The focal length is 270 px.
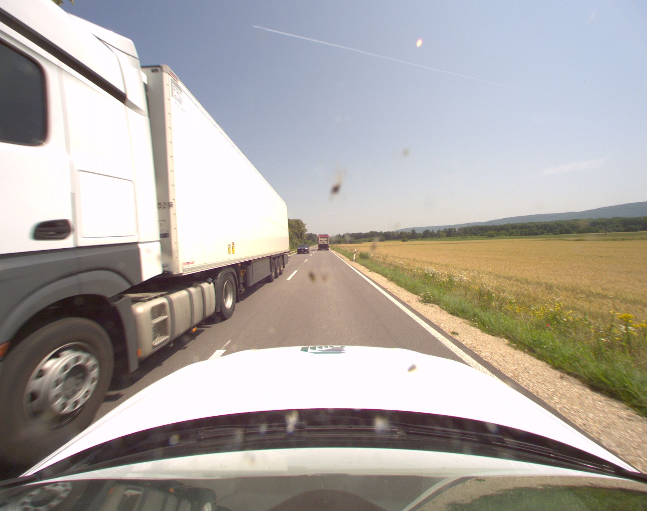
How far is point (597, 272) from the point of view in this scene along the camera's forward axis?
1191 centimetres

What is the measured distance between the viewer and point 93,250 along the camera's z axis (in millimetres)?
2463

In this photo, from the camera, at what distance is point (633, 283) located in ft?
29.3

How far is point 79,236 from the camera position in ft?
7.62

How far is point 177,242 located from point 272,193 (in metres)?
8.35

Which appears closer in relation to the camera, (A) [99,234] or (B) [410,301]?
(A) [99,234]

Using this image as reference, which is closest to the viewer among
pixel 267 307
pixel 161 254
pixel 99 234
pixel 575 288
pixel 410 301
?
pixel 99 234

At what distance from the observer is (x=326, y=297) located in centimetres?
785

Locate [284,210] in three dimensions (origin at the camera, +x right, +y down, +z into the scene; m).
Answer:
(-2.22, -2.61, 15.69)

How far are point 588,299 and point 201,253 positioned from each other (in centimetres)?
933

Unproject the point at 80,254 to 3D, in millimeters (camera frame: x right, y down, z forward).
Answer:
(-2097, -7, 2337)

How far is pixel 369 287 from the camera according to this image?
9733mm

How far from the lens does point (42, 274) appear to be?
2.07 metres

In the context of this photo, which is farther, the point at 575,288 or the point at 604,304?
the point at 575,288

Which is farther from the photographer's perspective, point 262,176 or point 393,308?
point 262,176

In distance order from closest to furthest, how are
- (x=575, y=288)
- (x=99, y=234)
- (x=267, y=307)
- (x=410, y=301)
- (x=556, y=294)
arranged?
1. (x=99, y=234)
2. (x=267, y=307)
3. (x=410, y=301)
4. (x=556, y=294)
5. (x=575, y=288)

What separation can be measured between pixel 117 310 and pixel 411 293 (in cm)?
767

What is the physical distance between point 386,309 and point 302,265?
13.6 metres

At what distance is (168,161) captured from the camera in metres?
3.72

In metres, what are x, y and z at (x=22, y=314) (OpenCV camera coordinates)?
(-2.24, 0.43, 2.03)

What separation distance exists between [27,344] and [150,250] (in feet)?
4.56

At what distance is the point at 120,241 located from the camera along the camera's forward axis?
9.09 ft

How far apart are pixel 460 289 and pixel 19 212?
903cm
